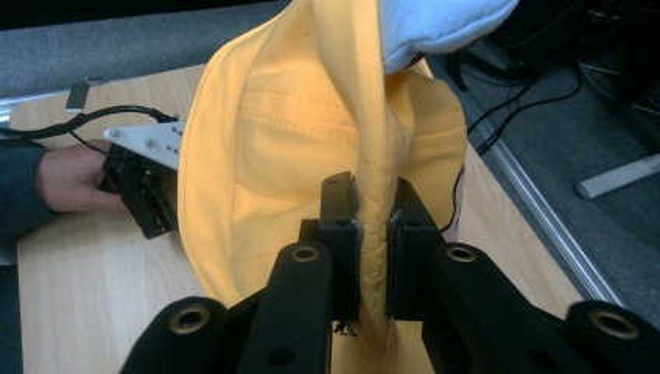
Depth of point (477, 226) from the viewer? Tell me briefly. I'd estimate 18.2 in.
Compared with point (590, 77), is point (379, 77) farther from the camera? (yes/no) No
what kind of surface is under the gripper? it's a light wood-look tabletop.
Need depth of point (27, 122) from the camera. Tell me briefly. Looks like 17.6 in.
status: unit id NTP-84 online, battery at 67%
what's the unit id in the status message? the unit id is NTP-84.
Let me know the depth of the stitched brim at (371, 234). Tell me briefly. The stitched brim at (371, 234) sits about 3.3 in away.
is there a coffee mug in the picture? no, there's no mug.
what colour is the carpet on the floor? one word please grey
